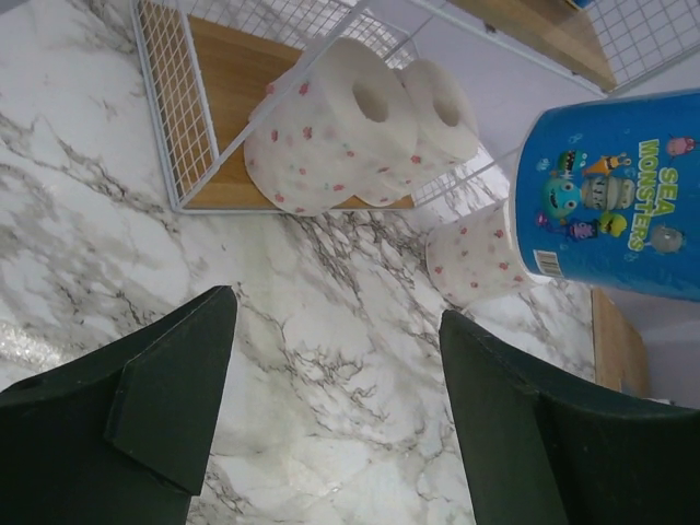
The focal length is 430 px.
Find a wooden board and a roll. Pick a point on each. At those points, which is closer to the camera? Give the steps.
Wooden board: pixel (552, 27), depth ~ 28.8 cm
Roll: pixel (473, 257), depth ~ 49.1 cm
Depths: 28.8 < 49.1
Closer to the camera: wooden board
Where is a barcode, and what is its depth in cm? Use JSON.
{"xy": [548, 261], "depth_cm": 25.1}
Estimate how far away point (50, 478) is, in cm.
6.1
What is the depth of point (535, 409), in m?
0.07
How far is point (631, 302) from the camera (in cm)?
93.4
